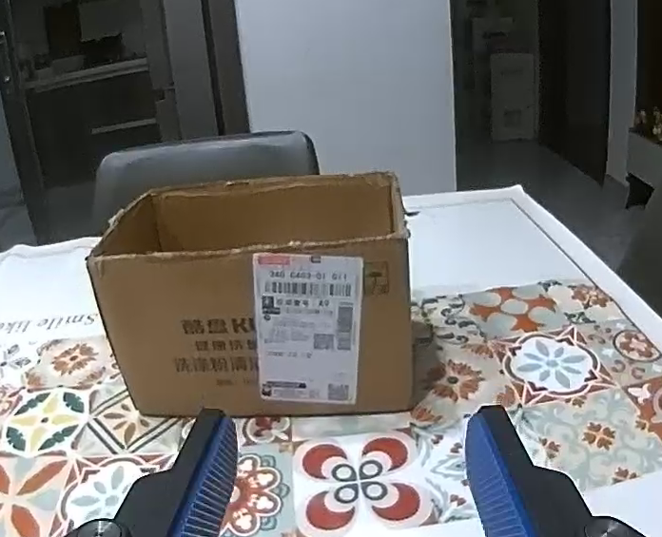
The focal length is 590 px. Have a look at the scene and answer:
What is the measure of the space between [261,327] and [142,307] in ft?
0.290

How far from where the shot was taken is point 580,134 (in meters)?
3.112

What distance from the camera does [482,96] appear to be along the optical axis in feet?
11.641

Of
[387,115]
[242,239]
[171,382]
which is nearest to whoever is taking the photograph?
[171,382]

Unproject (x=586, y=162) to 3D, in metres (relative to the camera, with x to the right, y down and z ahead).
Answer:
(1.448, -0.606, 3.075)

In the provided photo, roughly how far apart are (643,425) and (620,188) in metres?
2.610

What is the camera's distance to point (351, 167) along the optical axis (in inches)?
65.94

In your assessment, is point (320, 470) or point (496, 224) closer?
point (320, 470)

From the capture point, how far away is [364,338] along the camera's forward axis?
411 millimetres

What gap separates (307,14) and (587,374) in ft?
4.284

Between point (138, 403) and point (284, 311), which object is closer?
point (284, 311)

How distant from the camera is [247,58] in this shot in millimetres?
1518

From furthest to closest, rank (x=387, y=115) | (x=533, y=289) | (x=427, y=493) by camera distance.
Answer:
(x=387, y=115) > (x=533, y=289) > (x=427, y=493)

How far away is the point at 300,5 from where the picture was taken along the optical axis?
57.42 inches

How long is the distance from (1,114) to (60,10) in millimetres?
2249

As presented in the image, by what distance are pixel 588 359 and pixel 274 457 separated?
0.280m

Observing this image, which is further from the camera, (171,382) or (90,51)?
(90,51)

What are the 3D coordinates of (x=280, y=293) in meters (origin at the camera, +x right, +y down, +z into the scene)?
(-0.034, 0.017, 0.397)

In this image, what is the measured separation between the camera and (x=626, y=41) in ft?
7.729

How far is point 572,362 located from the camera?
18.72 inches

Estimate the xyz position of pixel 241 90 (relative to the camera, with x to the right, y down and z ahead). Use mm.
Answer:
(-250, -491, 1559)

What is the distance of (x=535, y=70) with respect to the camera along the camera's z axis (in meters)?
3.436

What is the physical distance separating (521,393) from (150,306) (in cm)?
29.4
